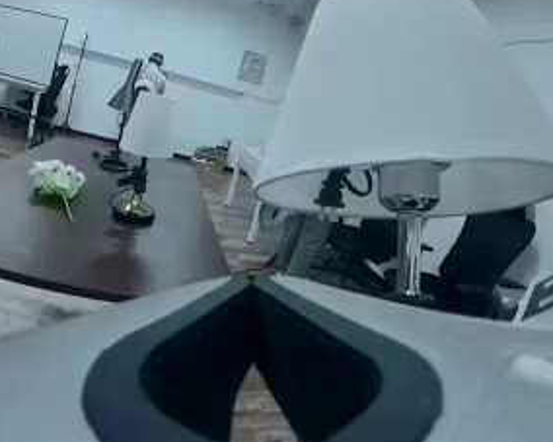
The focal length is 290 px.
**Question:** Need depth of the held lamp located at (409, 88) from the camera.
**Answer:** 0.126 m

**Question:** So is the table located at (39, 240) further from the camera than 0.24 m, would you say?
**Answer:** Yes

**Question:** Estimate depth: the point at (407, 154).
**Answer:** 0.120 m

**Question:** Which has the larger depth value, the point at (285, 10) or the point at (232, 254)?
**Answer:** The point at (285, 10)

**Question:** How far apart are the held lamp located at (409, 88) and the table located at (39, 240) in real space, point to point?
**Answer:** 0.736 m

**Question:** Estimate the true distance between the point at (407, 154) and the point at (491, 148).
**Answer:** 0.037 m

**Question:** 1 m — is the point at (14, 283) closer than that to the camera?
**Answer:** Yes

